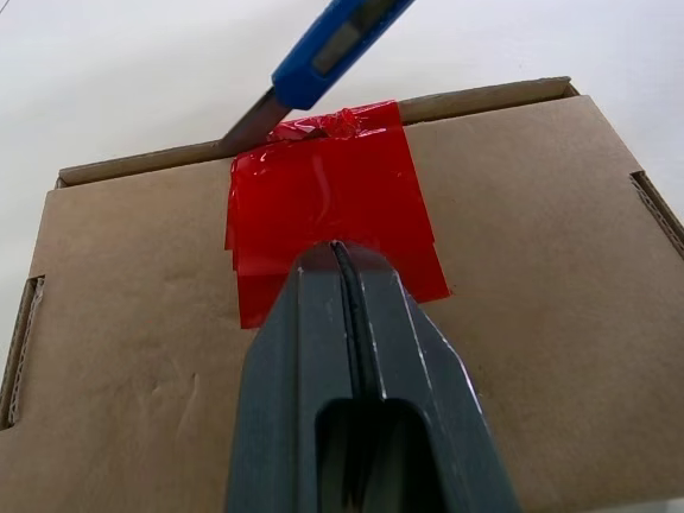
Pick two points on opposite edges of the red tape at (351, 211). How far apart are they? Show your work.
True span ≈ 4.8 cm
Edge pixels: (226, 237), (421, 198)
Span in pixels = √((421 − 226)² + (237 − 198)²) = 199 px
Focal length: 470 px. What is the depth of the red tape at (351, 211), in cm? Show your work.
Depth = focal length × true span ÷ span in pixels = 470 × 4.8 ÷ 199 = 11.3 cm
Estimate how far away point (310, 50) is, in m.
0.114
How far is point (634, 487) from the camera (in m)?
0.080
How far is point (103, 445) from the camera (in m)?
0.089
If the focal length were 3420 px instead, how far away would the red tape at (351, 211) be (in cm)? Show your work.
Depth = focal length × true span ÷ span in pixels = 3420 × 4.8 ÷ 199 = 82.5 cm
